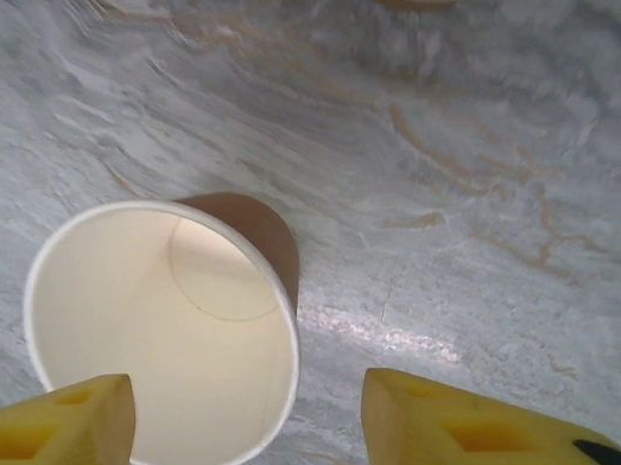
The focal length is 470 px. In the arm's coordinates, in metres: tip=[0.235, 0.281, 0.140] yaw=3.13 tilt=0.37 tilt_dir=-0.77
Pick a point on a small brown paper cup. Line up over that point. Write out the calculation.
Small brown paper cup: at (172, 295)
Going straight down, the gripper lands at: (281, 328)
Offset right in the image ≈ -0.071 m
Offset up in the image ≈ -0.026 m, ignoring height (the point only appears above the landing spot because of the viewpoint)
Image right, in the arm's axes = (cos(yaw), sin(yaw)) = (cos(3.13), sin(3.13)) = (-1.000, 0.012)
Image up, in the arm's axes = (-sin(yaw), cos(yaw)) = (-0.012, -1.000)
Move = offset right × image right + offset up × image up = -0.071 × (-1.000, 0.012) + (-0.026) × (-0.012, -1.000) = (0.071, 0.025) m
New position = tip + move = (0.235, 0.281) + (0.071, 0.025) = (0.306, 0.306) m
Length of the move = √(0.071² + 0.025²) = 0.075 m
Lined up already (within 0.02 m)? 0.075 ≥ 0.02, so no
